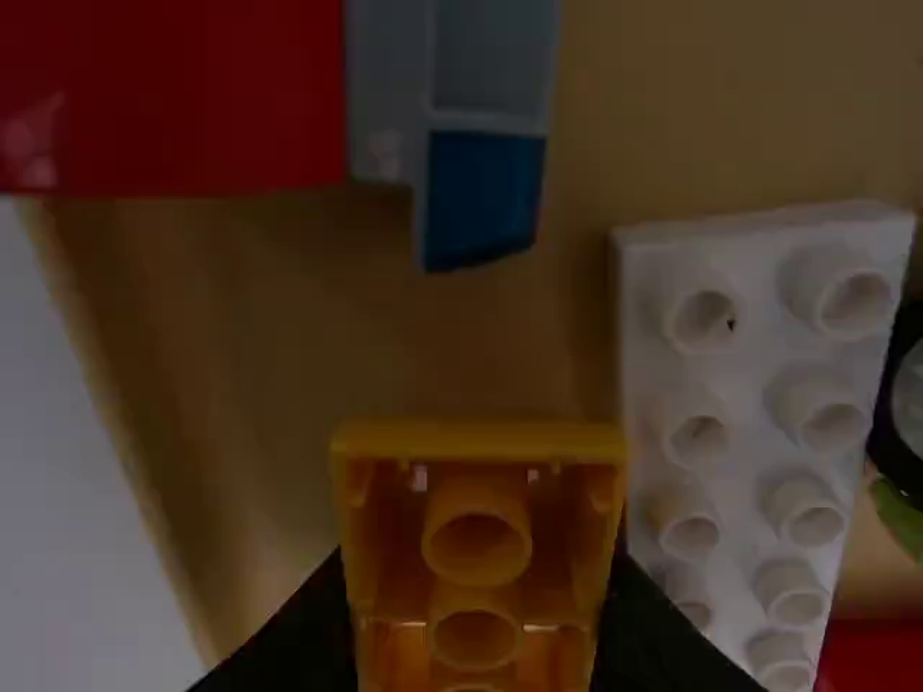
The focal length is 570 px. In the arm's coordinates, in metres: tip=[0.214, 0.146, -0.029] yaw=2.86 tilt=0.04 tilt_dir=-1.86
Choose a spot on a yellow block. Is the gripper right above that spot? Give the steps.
Yellow block: at (476, 483)
Where the gripper would land: (476, 555)
Offset right in the picture ≈ 0.000 m
Offset up in the picture ≈ 0.029 m
Picture right, in the arm's axes = (cos(yaw), sin(yaw)) = (cos(2.86), sin(2.86)) = (-0.961, 0.278)
Picture up, in the arm's axes = (-sin(yaw), cos(yaw)) = (-0.278, -0.961)
Move = offset right × picture right + offset up × picture up = 0.000 × (-0.961, 0.278) + 0.029 × (-0.278, -0.961) = (-0.008, -0.028) m
Goal = tip + move = (0.214, 0.146) + (-0.008, -0.028) = (0.206, 0.118) m
Length of the move = √((-0.008)² + (-0.028)²) = 0.029 m
Lined up (within 0.02 m)? 0.029 ≥ 0.02, so no
